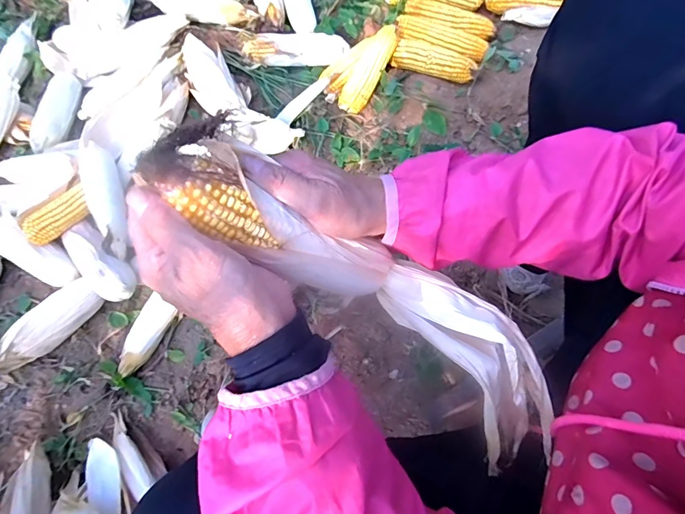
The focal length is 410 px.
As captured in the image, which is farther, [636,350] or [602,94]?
[602,94]

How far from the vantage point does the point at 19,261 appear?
2.370 ft

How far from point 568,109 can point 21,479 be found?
34.78 inches

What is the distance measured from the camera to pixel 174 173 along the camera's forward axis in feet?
0.800

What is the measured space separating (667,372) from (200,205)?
26.8cm

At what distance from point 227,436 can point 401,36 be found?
765 millimetres

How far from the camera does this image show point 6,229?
72.0 centimetres

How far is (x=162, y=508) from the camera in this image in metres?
0.292

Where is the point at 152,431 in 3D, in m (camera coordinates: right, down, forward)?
(-0.311, 0.285, 0.669)

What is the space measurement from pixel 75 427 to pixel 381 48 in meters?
0.839

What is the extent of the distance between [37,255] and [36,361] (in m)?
0.185

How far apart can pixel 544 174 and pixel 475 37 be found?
0.604m

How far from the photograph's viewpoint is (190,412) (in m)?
0.662

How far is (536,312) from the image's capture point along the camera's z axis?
671mm

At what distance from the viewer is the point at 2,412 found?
69.6 centimetres

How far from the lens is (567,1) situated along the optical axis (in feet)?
1.217

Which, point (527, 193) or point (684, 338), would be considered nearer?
point (684, 338)

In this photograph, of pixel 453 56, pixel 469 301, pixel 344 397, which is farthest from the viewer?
pixel 453 56

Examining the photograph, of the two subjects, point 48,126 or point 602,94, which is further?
point 48,126

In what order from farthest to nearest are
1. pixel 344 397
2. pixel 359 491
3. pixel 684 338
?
pixel 344 397 > pixel 359 491 > pixel 684 338

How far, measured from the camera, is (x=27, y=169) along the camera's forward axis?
0.769 m

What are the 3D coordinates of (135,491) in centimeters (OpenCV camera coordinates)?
(-30.4, 34.3, 60.0)

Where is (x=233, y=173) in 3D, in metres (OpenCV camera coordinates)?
(-0.072, -0.055, 0.270)
